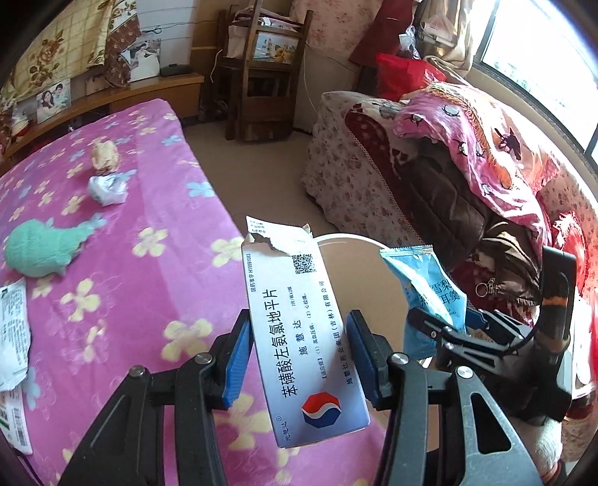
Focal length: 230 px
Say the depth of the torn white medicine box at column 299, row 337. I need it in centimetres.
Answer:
Approximately 10.5 cm
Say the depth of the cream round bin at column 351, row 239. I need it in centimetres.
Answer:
Approximately 38.0 cm
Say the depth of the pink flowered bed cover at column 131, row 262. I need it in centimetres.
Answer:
Approximately 17.3 cm
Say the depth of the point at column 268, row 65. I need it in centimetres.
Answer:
Approximately 94.5 cm
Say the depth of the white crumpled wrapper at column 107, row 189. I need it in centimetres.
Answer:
Approximately 18.8 cm
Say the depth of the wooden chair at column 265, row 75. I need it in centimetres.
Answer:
Approximately 100.2 cm
